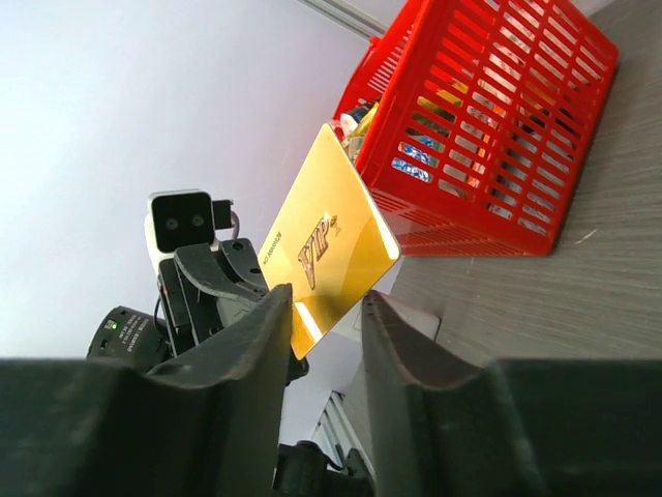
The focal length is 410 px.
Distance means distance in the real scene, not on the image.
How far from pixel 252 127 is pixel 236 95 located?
0.227ft

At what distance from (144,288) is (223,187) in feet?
0.814

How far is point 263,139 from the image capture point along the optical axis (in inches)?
31.96

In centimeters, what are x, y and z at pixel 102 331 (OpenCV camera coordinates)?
(-16.8, 6.1, 29.4)

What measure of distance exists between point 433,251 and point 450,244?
92mm

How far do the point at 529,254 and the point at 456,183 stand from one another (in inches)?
5.06

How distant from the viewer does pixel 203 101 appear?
78.4 centimetres

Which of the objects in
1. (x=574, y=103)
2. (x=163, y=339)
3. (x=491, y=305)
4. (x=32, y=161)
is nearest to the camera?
(x=163, y=339)

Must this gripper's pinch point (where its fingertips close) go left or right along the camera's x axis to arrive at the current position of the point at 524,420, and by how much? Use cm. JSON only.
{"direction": "right", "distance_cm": 1.8}

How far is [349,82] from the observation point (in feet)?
2.515

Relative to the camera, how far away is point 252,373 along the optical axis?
0.074 m

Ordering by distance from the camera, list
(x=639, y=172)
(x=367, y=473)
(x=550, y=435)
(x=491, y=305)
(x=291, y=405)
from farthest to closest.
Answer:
(x=291, y=405) → (x=367, y=473) → (x=491, y=305) → (x=639, y=172) → (x=550, y=435)

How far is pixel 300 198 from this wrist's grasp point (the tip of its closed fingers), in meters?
0.038

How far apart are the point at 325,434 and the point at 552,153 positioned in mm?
658

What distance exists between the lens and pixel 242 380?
66 mm

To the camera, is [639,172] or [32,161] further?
[32,161]

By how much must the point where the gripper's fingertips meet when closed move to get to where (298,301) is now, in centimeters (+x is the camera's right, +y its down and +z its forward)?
(-1.1, 0.4, 1.3)

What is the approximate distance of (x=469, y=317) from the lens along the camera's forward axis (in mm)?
520

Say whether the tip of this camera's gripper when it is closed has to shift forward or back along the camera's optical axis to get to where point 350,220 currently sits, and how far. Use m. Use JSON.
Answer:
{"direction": "back", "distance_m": 0.020}

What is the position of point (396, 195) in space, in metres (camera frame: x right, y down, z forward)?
(0.058, -0.048, 0.368)

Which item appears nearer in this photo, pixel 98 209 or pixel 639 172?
pixel 639 172

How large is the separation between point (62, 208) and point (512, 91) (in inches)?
29.86

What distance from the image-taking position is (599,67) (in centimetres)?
42.9

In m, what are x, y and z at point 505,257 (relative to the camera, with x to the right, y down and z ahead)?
(0.215, 0.011, 0.502)

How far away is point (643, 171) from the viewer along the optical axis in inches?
14.29

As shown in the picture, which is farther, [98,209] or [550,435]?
[98,209]

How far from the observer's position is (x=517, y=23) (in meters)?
0.398
